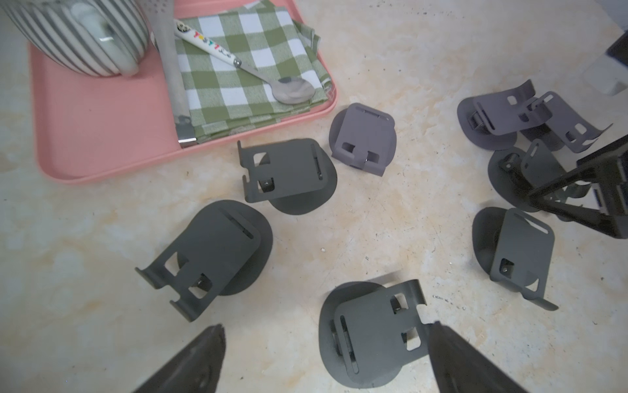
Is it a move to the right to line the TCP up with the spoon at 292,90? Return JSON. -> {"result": false}
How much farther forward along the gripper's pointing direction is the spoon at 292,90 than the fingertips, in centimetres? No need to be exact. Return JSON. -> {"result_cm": 21}
